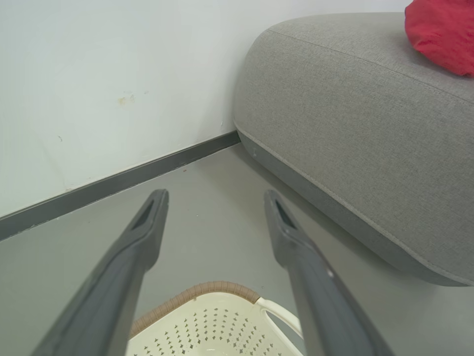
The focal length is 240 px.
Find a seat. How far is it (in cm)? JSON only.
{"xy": [365, 124], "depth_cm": 35.1}
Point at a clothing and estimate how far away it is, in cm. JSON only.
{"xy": [464, 39], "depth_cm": 27.0}
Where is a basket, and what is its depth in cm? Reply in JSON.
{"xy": [213, 322], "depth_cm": 30.7}
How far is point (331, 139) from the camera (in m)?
0.401
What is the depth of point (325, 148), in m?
0.416
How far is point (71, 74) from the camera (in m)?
0.377
